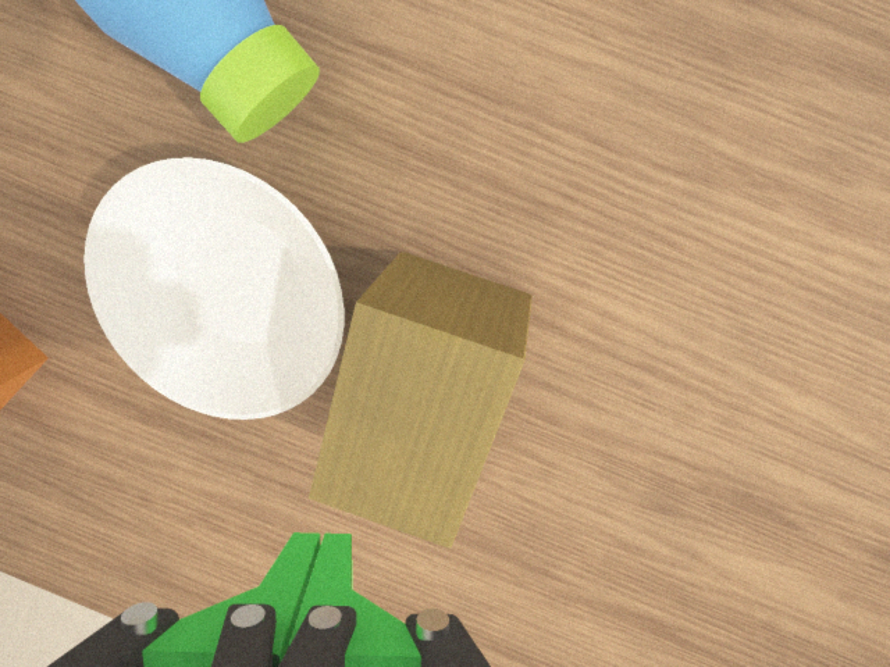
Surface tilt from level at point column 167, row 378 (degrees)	47
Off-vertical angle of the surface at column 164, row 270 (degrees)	47
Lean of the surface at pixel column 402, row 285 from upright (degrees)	0
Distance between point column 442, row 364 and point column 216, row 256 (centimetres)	10
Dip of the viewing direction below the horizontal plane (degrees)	65
